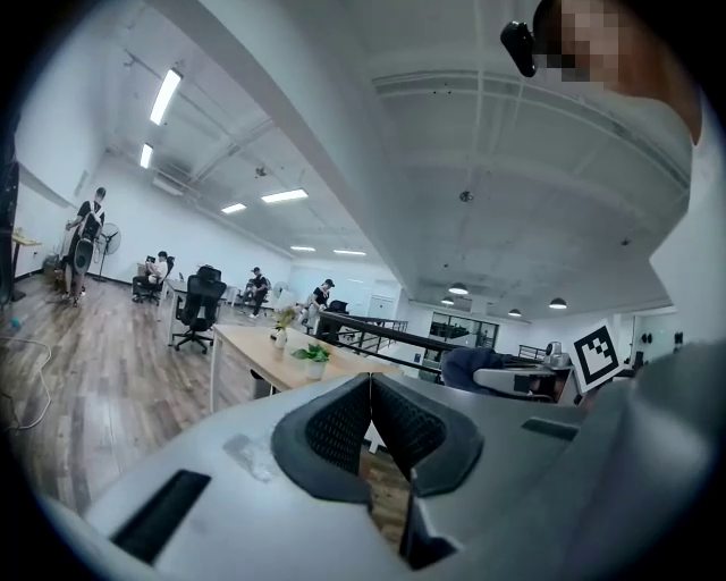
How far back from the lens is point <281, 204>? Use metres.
4.37 meters.
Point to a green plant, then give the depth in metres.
<312, 355>, 0.73 meters
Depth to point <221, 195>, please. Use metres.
3.94 meters.
